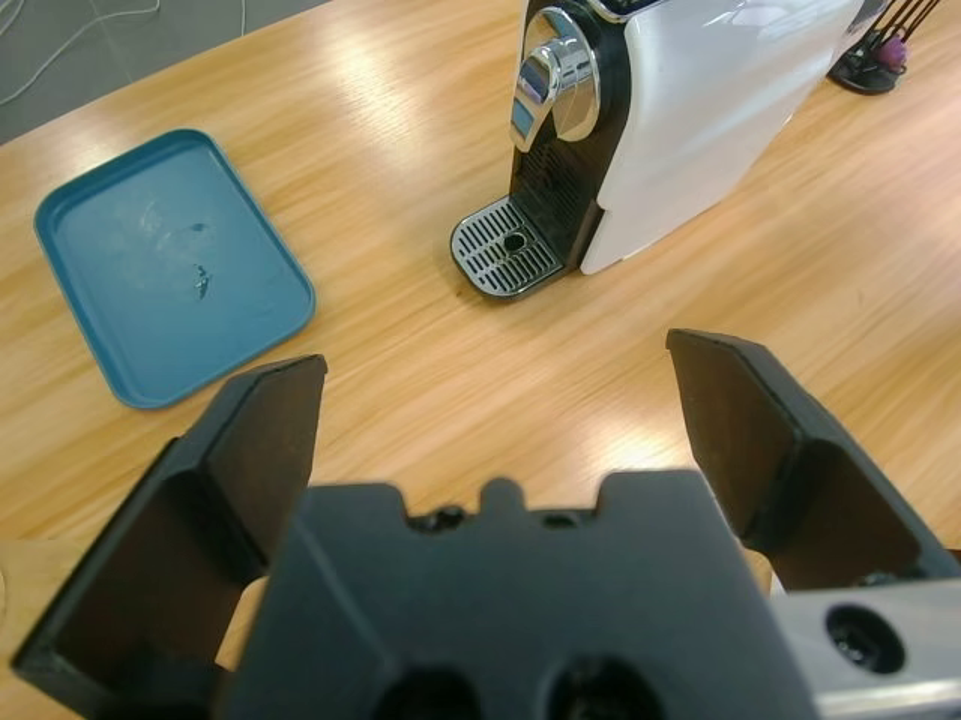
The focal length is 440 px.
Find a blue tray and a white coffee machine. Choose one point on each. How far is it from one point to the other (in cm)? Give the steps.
Blue tray: pixel (182, 284), depth ≈ 37.5 cm
White coffee machine: pixel (649, 101), depth ≈ 22.6 cm
Gap across the image ≈ 34.6 cm
Depth gap = 37.5 - 22.6 = 14.9 cm
Straight-line distance = √(gap across the image² + depth gap²) = √(34.6² + 14.9²) = 37.7 cm
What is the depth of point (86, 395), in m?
0.349
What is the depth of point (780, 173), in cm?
44.8
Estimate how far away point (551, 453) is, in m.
0.360
